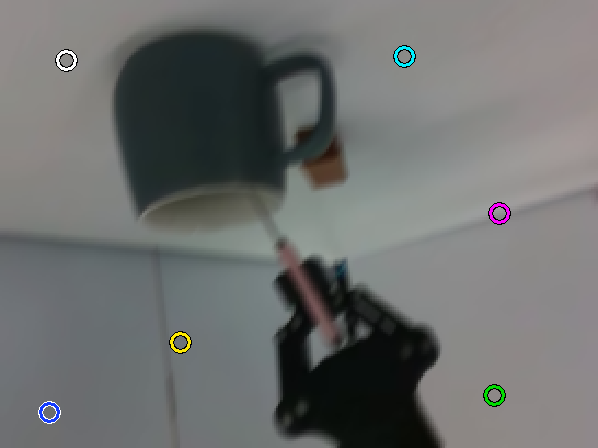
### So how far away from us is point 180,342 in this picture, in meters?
Approx. 0.683 m.

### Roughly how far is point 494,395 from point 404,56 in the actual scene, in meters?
Approx. 0.625 m.

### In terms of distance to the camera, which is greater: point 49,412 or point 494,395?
Point 494,395.

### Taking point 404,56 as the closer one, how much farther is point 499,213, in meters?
Approx. 0.489 m.

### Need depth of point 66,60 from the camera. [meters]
Approx. 0.300 m.

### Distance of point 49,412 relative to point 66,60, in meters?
Approx. 0.366 m.

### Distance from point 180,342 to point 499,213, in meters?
Approx. 0.495 m.

